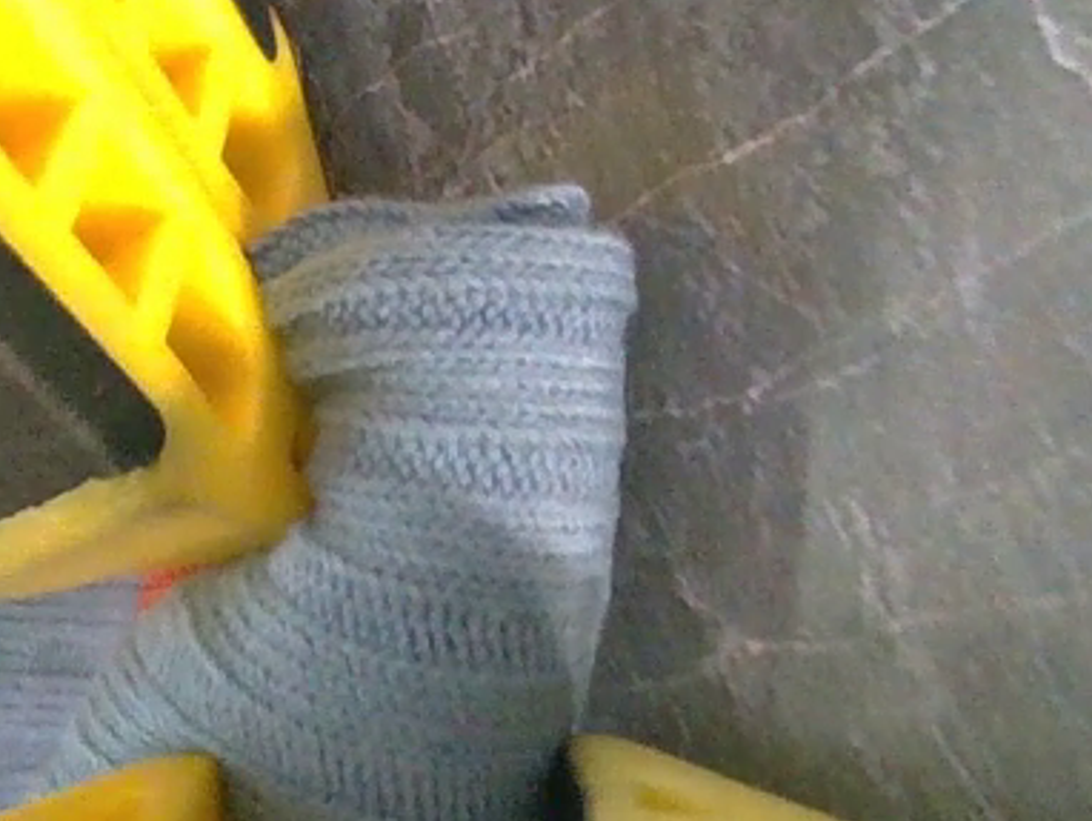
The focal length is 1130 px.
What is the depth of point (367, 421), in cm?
8.8
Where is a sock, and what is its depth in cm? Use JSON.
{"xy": [378, 673], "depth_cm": 8.6}
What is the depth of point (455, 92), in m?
0.111
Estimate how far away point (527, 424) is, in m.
0.088
